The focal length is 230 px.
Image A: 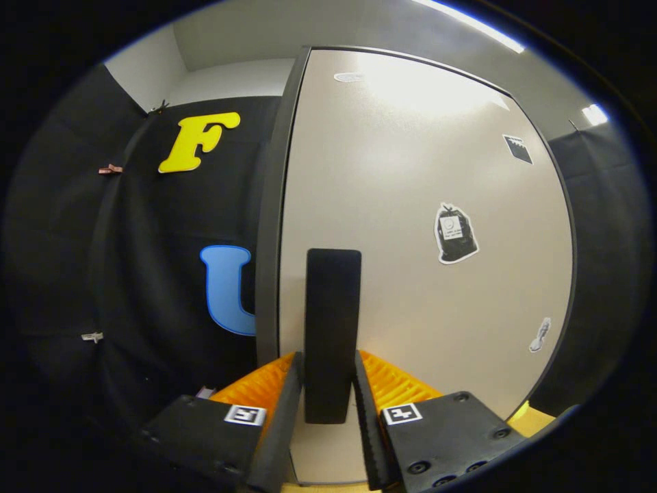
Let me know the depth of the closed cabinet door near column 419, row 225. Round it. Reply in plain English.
The range from the camera to the closed cabinet door near column 419, row 225 is 18 centimeters.
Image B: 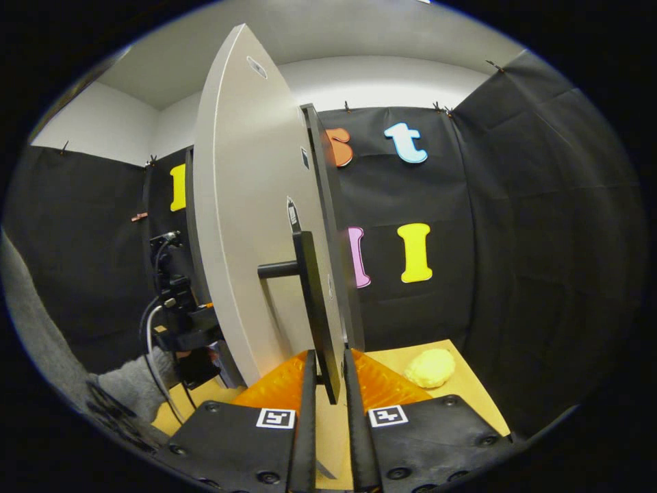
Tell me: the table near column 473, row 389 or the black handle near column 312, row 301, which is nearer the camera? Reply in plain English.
Depth-wise, of the table near column 473, row 389 and the black handle near column 312, row 301, the nearer is the black handle.
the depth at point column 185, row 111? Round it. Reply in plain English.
The range from the camera to point column 185, row 111 is 108 centimeters.
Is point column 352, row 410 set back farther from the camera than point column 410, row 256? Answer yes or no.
No.
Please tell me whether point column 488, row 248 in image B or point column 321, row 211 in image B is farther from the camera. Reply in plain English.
Between point column 321, row 211 in image B and point column 488, row 248 in image B, the one that lies farther from the camera is point column 488, row 248 in image B.
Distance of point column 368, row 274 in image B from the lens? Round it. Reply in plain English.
Point column 368, row 274 in image B is at a depth of 102 centimeters.
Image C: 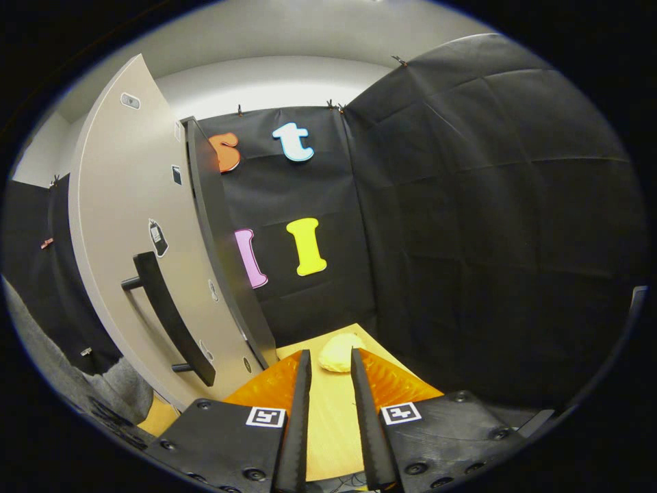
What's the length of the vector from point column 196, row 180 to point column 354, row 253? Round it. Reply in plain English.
distance from point column 196, row 180 to point column 354, row 253 is roughly 93 centimeters
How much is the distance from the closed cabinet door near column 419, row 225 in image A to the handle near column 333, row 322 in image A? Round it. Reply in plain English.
The distance separating the closed cabinet door near column 419, row 225 in image A and the handle near column 333, row 322 in image A is roughly 12 centimeters.
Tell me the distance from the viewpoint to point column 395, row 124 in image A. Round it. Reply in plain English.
Along the camera's viewing axis, point column 395, row 124 in image A is 19 centimeters out.
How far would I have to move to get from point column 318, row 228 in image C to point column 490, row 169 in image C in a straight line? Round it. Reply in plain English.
Point column 318, row 228 in image C and point column 490, row 169 in image C sit about 85 centimeters from each other.
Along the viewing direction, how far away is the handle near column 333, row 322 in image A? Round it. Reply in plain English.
The camera's distance to the handle near column 333, row 322 in image A comes out to 12 centimeters.
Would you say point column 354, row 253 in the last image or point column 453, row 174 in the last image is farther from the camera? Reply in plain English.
Measured from the camera, the farther of point column 354, row 253 in the last image and point column 453, row 174 in the last image is point column 354, row 253 in the last image.
